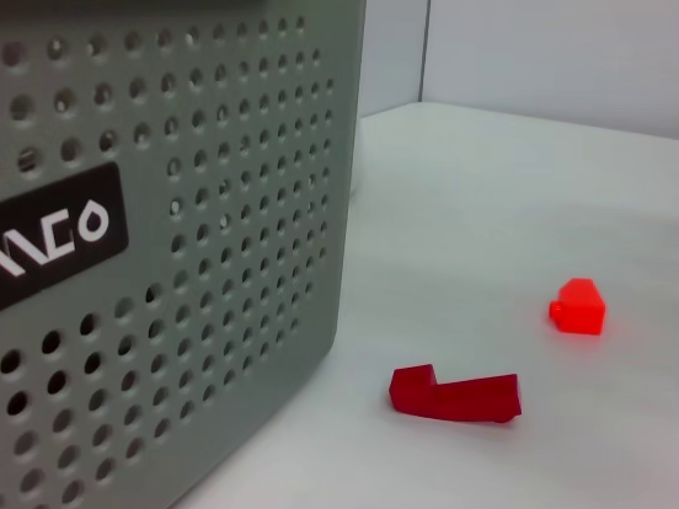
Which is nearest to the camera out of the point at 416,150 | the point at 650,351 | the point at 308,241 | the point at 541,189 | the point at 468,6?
the point at 308,241

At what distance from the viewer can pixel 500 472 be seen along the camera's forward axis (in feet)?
0.843

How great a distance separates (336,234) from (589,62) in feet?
1.915

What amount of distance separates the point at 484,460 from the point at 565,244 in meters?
0.232

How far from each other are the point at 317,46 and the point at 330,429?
0.135 m

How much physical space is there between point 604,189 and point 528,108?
26.8 cm

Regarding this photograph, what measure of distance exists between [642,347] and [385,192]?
24.2 cm

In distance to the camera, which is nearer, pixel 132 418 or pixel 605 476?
pixel 132 418

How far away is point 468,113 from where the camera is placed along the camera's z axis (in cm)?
80.7

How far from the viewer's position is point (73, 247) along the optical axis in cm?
16.4

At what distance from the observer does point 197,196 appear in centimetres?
20.2

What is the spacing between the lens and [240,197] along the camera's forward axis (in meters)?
0.217

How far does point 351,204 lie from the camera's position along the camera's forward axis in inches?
20.21

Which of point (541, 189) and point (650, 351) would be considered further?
point (541, 189)

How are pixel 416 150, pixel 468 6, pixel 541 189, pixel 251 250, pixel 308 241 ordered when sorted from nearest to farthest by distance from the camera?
pixel 251 250 < pixel 308 241 < pixel 541 189 < pixel 416 150 < pixel 468 6

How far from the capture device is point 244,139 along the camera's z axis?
21.4 centimetres

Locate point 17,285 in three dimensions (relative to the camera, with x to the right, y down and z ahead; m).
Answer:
(-0.065, 0.006, 0.154)

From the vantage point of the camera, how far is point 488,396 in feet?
0.918

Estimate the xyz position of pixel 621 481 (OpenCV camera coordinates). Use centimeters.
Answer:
(9.6, 7.8, 25.6)

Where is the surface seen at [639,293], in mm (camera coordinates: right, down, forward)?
(160, 21, 400)

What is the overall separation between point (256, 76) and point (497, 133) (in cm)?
55.1

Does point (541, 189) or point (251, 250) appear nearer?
point (251, 250)

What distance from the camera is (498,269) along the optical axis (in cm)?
42.0
